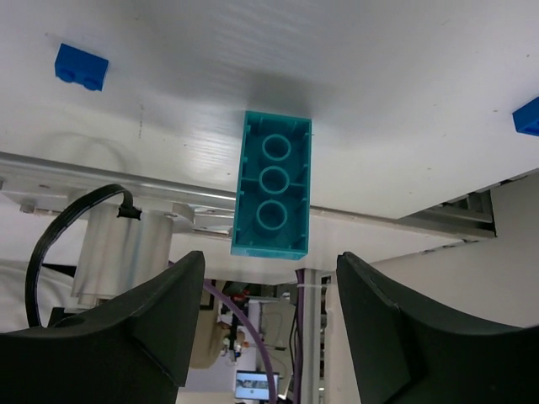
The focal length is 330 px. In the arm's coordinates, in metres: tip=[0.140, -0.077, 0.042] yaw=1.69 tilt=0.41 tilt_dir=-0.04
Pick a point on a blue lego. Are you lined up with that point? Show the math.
Blue lego: at (274, 177)
Going straight down, the gripper lands at: (269, 254)
Gap right in the image ~ 0.000 m
Gap up in the image ~ 0.012 m
Image right, in the arm's axes = (cos(yaw), sin(yaw)) = (cos(1.69), sin(1.69)) = (-0.119, 0.993)
Image up, in the arm's axes = (-sin(yaw), cos(yaw)) = (-0.993, -0.119)
Move = gap right * image right + gap up * image up = 0.000 * (-0.119, 0.993) + 0.012 * (-0.993, -0.119) = (-0.012, -0.001) m
Goal = tip + move = (0.140, -0.077) + (-0.012, -0.001) = (0.128, -0.078) m
Length of the move = sqrt((-0.012)**2 + (-0.001)**2) = 0.012 m
Lined up (within 0.02 m)? 0.012 < 0.02, so yes
